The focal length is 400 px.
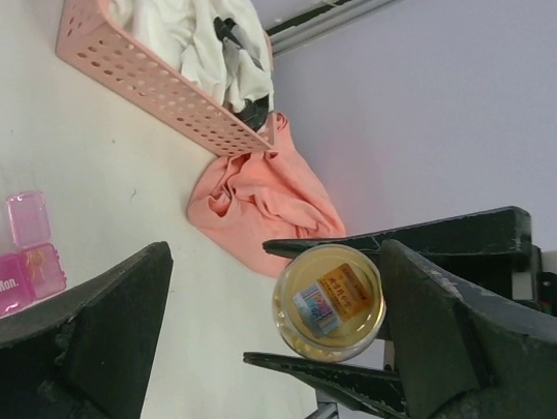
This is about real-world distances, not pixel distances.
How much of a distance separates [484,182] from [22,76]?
0.643 metres

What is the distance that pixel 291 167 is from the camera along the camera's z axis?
66.7 cm

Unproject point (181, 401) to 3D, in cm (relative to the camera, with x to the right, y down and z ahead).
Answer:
(-10.1, 19.9, 42.1)

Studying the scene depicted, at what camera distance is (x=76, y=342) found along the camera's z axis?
7.9 centimetres

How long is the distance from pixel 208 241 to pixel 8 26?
302 millimetres

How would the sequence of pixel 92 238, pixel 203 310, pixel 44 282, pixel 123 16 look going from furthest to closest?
pixel 203 310
pixel 123 16
pixel 92 238
pixel 44 282

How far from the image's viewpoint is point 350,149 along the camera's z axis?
0.772m

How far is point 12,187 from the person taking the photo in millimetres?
316

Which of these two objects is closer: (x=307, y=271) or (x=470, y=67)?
(x=307, y=271)

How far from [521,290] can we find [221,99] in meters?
0.398

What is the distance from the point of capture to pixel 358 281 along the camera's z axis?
0.493 feet

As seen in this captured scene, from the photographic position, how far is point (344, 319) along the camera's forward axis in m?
0.147

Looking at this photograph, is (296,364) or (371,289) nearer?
(371,289)

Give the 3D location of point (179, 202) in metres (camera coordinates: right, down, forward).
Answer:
(-0.120, -0.009, 0.487)

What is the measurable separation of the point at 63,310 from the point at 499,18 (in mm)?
803

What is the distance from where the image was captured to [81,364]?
8.0cm

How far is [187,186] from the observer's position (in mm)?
505

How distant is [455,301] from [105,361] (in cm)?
8.0

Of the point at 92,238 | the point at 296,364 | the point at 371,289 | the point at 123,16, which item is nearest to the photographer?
the point at 371,289

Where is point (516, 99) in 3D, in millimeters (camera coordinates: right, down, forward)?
(388, -179, 646)

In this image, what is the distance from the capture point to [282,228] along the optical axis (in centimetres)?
64.7

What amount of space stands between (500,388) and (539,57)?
0.741 m

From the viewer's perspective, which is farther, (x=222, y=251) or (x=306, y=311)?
(x=222, y=251)
